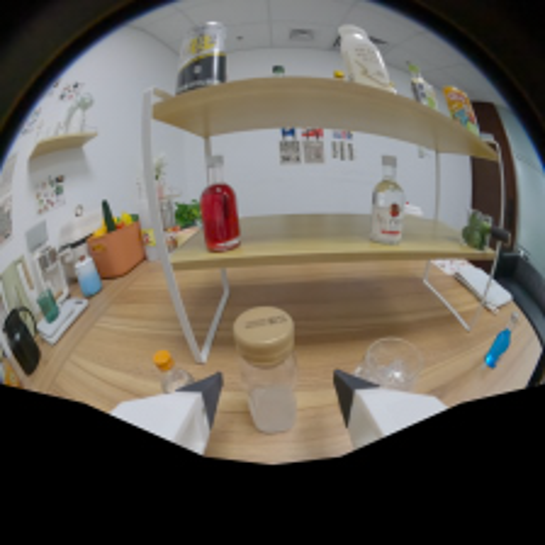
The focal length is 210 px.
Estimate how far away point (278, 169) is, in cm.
179.8
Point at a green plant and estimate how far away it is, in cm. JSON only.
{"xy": [186, 215], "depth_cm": 129.7}
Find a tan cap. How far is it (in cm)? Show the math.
Pixel: (263, 336)
Opposite edges: (234, 336), (293, 336)
Size in the image = 293 − 234 = 59 px
Actual size ≈ 3.5 cm
Distance = focal length × actual size / size in the image = 210 × 3.5 / 59 = 12.5 cm
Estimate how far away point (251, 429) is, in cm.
18.4
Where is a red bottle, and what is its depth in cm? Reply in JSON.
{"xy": [217, 200], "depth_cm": 19.4}
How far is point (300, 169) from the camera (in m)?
1.792
